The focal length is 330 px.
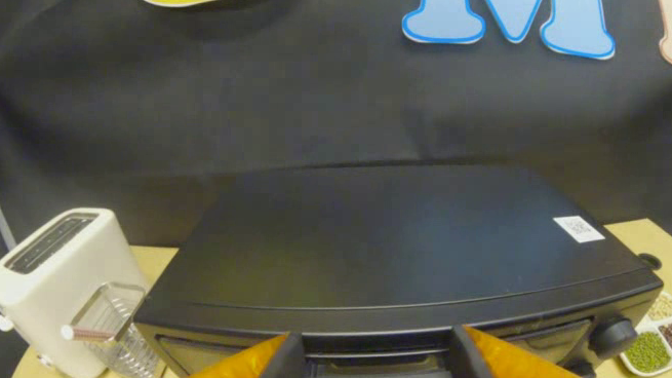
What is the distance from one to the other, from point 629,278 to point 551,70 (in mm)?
370

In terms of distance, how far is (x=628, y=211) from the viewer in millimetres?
466

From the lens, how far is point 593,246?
0.561ft

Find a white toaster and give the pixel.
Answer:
(60, 287)

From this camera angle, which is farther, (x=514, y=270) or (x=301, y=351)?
(x=514, y=270)

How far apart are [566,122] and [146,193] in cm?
69.9

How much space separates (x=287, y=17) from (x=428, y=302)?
39.9cm

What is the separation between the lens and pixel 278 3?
36.1cm

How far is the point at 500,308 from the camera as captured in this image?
142 millimetres

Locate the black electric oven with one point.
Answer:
(398, 257)

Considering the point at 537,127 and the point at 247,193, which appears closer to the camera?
the point at 247,193

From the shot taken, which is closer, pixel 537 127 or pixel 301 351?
pixel 301 351

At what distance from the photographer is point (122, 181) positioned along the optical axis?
49.9 centimetres

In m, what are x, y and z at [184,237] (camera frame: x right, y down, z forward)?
(-0.280, 0.100, 0.552)

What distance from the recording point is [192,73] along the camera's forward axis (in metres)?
0.407

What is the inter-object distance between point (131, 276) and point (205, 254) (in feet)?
0.870

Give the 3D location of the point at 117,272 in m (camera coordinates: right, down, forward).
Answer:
(-0.289, 0.121, 0.347)

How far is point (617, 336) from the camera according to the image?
129mm

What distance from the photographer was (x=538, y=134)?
0.413m

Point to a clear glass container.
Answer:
(112, 332)
